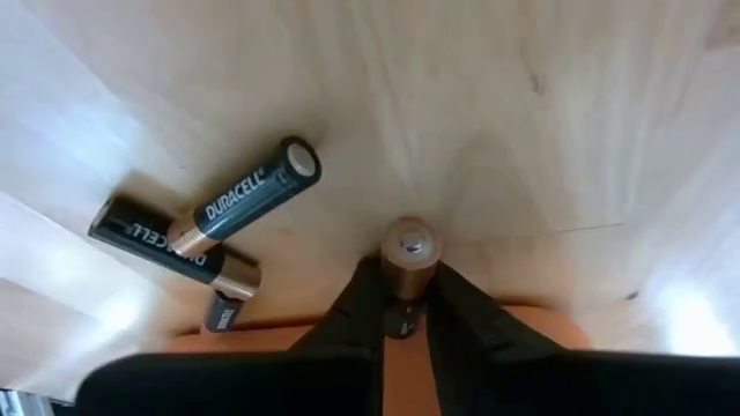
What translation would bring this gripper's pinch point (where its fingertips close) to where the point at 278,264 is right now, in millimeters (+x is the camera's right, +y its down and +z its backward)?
(-34, -5, 17)

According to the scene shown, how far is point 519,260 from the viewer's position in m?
0.088

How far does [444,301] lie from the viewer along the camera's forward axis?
0.079 m

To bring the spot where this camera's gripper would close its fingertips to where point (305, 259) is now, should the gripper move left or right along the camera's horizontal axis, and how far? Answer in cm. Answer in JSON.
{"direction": "left", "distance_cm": 2.7}

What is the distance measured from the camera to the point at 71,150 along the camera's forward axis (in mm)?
64

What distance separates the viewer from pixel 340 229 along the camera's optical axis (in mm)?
80

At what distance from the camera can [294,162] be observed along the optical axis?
60 millimetres

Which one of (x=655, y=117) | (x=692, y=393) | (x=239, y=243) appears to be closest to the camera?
(x=692, y=393)

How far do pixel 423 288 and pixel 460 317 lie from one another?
2.0 cm

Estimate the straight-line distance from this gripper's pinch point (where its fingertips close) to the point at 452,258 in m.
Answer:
0.024

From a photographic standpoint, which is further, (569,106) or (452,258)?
(452,258)

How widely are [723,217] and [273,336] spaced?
4.78 inches

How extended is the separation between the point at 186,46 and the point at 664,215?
0.089 m

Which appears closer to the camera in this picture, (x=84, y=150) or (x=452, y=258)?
(x=84, y=150)

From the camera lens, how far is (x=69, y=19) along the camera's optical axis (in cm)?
4.7

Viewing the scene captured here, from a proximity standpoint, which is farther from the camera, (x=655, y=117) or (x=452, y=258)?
(x=452, y=258)

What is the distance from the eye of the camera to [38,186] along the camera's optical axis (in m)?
0.071

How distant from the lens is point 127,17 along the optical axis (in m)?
0.046

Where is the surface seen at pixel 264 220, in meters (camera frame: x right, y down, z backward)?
(-0.023, 0.002, -0.079)

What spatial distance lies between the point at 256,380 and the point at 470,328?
42 millimetres

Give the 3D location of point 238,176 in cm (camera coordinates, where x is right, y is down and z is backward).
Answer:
(-2.5, -0.6, -6.8)

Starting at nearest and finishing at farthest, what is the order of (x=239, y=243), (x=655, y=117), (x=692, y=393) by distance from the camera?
1. (x=692, y=393)
2. (x=655, y=117)
3. (x=239, y=243)

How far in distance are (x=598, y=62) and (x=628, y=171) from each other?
25mm

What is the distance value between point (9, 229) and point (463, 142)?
10.3 cm

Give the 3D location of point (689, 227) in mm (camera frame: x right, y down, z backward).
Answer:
(65, 3, -76)

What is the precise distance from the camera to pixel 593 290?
0.325 ft
